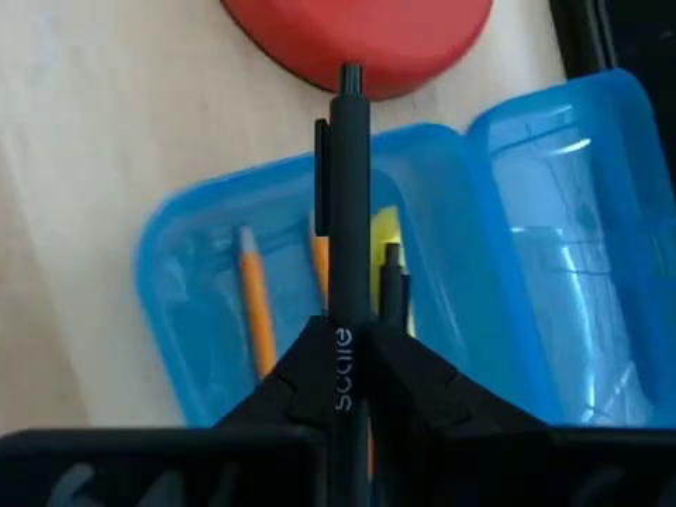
Operator: If you measured straight from the black pen at pixel (344, 211) to the point at (172, 109) with a ruler, what would you get in millimetres?
Robot: 96 mm
Operator: Range to the open blue case at pixel (269, 241) in millimetres?
Robot: 176 mm
Operator: Work out how far the point at (172, 109) is from the camera's viewpoint. (Unit: millimetres)
Robot: 160 mm
Operator: Need the camera-distance difference: the point at (33, 35) minus the black pen at pixel (344, 211). (Unit: millimetres)
Robot: 37 mm
Operator: how far away is the point at (297, 317) from the point at (158, 237)
(Unit: millimetres)
Robot: 62 mm
Operator: how much farther is the point at (304, 196) compared to the point at (16, 103)
(Unit: millimetres)
Robot: 51 mm
Operator: Work out which of the point at (297, 317) and the point at (158, 237) is closer to the camera.
Robot: the point at (158, 237)
Operator: I'd like the distance from the camera to the point at (223, 357). (Unit: millimetres)
Robot: 163 mm
